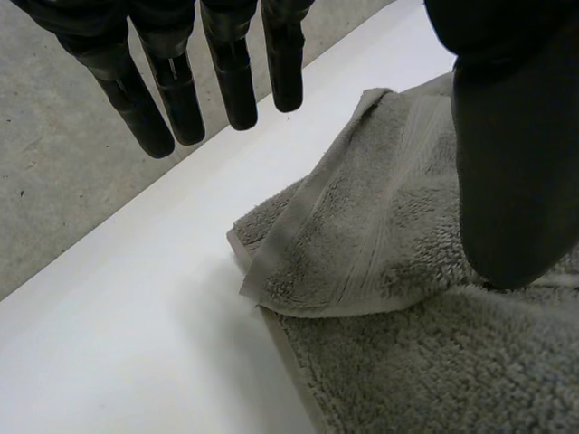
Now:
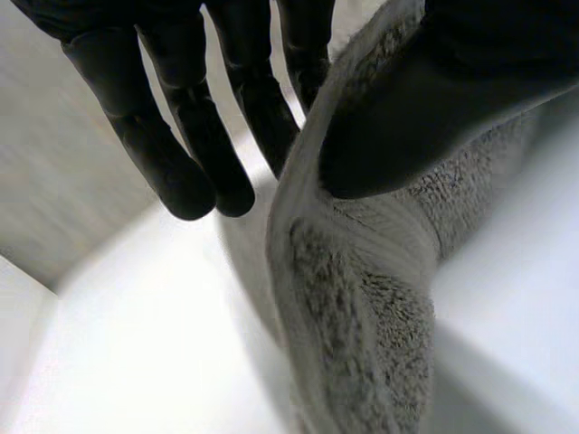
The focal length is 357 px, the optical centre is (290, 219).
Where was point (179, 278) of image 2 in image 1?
out of view
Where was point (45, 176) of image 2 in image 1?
out of view
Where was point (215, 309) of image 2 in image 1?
out of view
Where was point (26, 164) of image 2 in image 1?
out of view
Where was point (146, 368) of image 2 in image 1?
out of view
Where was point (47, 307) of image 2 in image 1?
out of view
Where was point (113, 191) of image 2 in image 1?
out of view
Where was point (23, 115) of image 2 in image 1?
out of view
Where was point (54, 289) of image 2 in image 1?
out of view
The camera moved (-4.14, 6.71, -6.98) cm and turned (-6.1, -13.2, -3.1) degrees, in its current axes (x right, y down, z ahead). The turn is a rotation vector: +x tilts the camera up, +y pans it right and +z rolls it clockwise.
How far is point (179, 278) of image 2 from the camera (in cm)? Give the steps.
Match in image 1: out of view, so can't triangulate
Depth by eye: about 36.6 cm
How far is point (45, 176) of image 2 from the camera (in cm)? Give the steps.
Match in image 1: out of view, so can't triangulate
Depth by eye: about 57.4 cm
